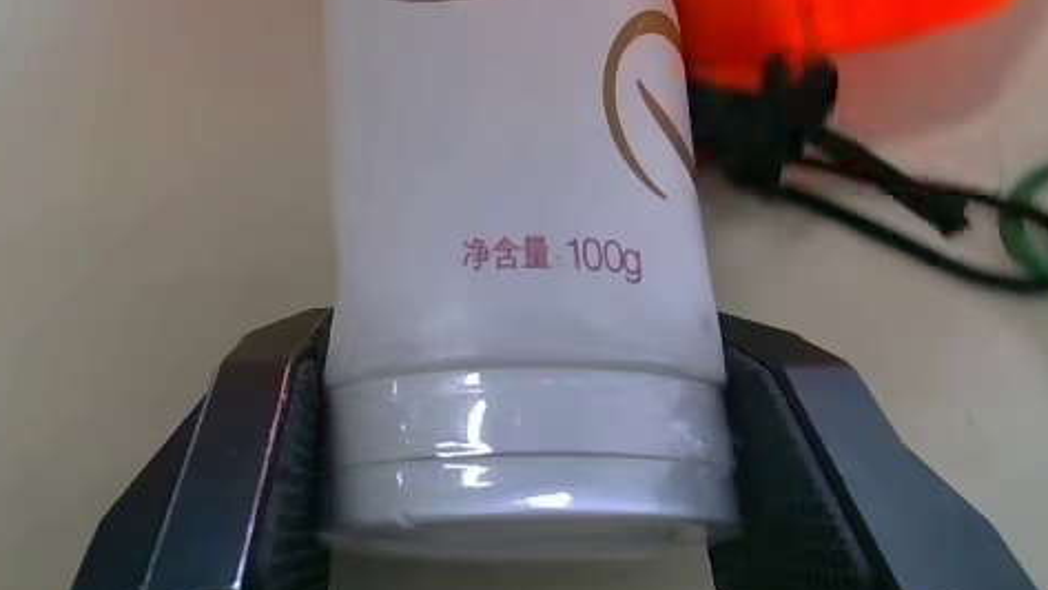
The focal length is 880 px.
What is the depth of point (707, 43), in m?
0.110
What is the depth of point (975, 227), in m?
0.117
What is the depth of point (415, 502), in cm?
7.1
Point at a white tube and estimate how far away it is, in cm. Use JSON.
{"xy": [524, 378], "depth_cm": 7.3}
